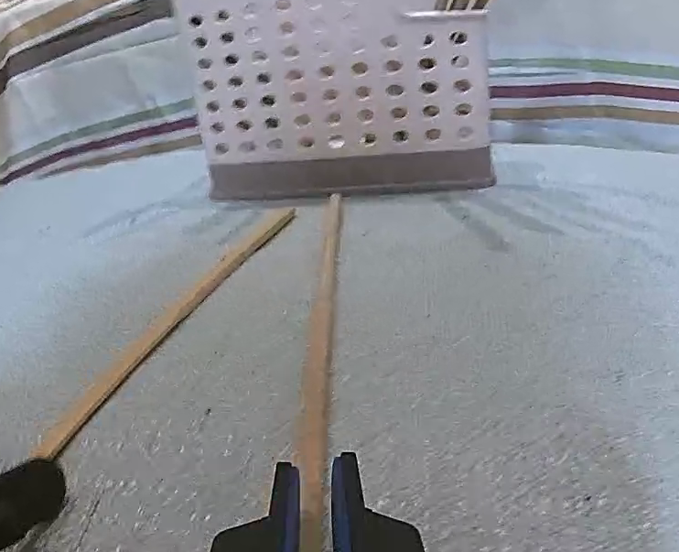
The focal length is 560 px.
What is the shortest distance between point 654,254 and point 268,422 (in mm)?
192

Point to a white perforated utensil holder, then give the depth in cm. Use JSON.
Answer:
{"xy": [343, 90], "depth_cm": 31.6}

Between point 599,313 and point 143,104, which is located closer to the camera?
point 599,313

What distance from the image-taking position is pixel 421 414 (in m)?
0.163

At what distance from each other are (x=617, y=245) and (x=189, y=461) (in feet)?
0.689

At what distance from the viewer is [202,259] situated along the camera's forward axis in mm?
281

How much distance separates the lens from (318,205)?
32.8 centimetres

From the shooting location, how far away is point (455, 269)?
0.788 ft

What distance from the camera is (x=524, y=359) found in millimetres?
180

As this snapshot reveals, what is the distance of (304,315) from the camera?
22.1 centimetres

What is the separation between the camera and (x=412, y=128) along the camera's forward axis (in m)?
0.322

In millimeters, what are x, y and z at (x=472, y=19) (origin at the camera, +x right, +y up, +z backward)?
(75, 146, -288)

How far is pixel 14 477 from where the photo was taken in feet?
0.414

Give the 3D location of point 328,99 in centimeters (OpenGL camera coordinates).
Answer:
(-0.5, 10.5, -32.2)

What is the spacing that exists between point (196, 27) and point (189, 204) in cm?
11.6

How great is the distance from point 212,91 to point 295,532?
30.1 centimetres

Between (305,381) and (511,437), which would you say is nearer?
(511,437)

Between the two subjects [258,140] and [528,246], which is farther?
[258,140]
